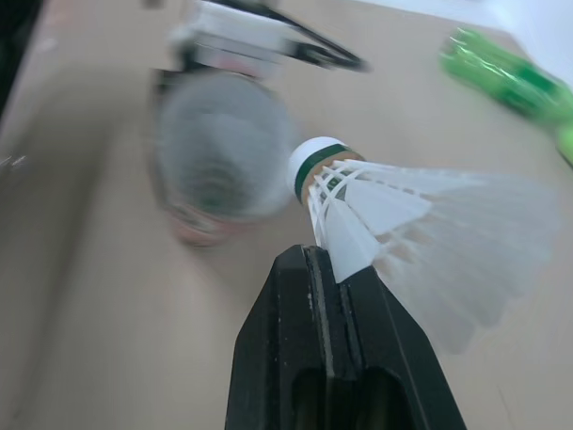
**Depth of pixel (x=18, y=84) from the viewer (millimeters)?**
327 millimeters

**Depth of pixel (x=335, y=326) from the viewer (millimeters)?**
63 millimeters

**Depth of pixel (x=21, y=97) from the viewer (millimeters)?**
321 millimeters

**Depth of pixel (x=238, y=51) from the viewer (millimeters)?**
203 millimeters

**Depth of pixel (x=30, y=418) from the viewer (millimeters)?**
193 millimeters

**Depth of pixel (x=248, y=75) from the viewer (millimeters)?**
215 millimeters

